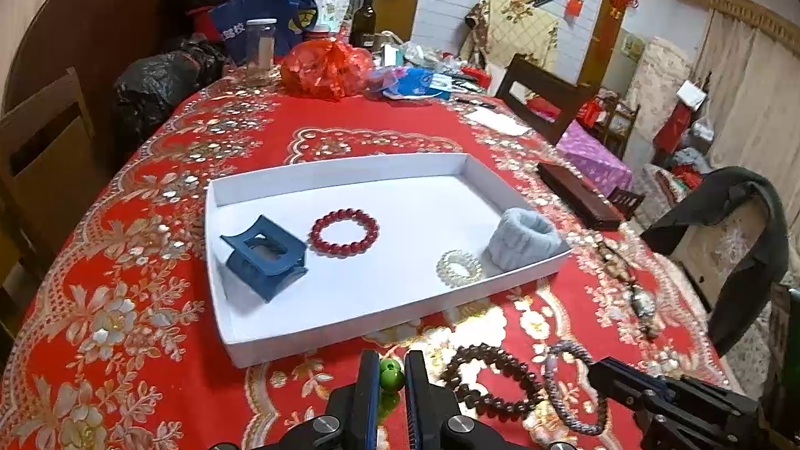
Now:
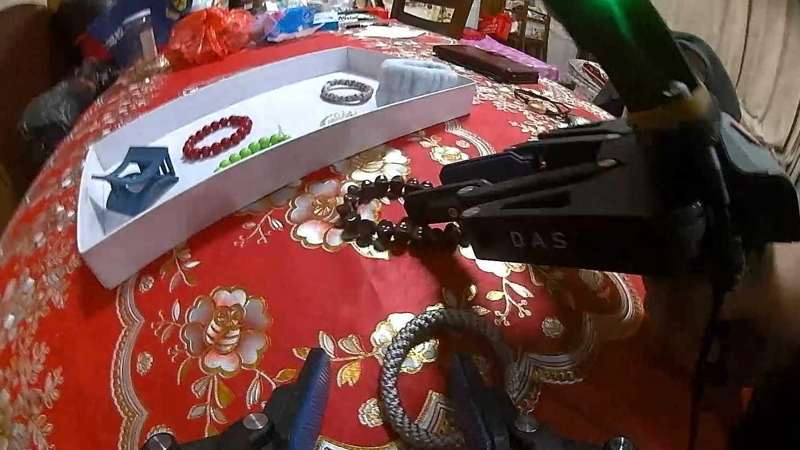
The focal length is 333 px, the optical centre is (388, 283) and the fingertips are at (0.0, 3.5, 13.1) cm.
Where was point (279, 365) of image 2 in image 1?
out of view
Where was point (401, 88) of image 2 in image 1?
[515, 247]
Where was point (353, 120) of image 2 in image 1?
[475, 285]
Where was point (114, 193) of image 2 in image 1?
[238, 258]
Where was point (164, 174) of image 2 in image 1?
[297, 266]
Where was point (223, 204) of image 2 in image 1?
[354, 331]
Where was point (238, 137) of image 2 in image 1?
[366, 244]
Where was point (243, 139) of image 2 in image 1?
[370, 247]
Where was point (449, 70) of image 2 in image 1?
[554, 230]
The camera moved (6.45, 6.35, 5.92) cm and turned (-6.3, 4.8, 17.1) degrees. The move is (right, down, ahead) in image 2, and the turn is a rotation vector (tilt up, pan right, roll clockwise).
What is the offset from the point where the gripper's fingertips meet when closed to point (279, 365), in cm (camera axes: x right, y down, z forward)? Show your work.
Match in image 1: out of view, so can't triangulate
Estimated depth ≈ 13.0 cm
Right of the camera ≈ -4.5 cm
Down from the camera ≈ 3.4 cm
From the fingertips = (right, down, depth) - fingertips = (-4.5, 3.4, 13.0) - (0.0, 3.5, 13.1) = (-4.5, -0.1, -0.1) cm
Between the fingers? maybe
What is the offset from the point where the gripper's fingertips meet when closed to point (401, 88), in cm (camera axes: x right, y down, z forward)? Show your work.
Match in image 1: (515, 247)
Lens distortion: too large to triangulate
Estimated depth ≈ 24.0 cm
Right of the camera ≈ 1.1 cm
Down from the camera ≈ -16.0 cm
From the fingertips = (right, down, depth) - fingertips = (1.1, -16.0, 24.0) - (0.0, 3.5, 13.1) = (1.1, -19.5, 10.9) cm
Between the fingers? no
